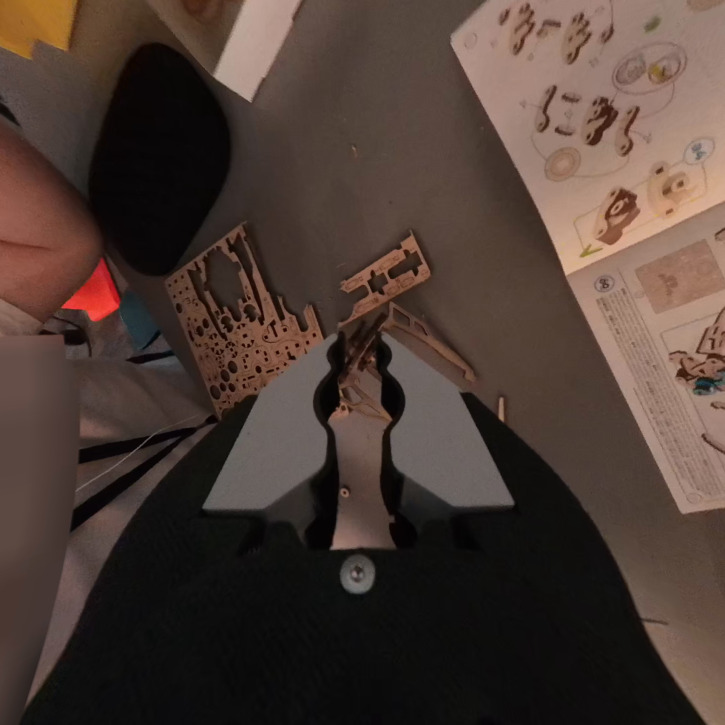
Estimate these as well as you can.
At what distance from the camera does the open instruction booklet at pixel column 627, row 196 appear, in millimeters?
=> 145
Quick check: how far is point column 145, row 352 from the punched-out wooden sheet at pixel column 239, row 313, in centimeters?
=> 40
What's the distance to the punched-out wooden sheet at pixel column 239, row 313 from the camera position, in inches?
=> 11
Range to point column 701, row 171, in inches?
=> 5
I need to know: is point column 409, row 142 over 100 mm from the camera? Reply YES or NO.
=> YES
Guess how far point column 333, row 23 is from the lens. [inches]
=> 8
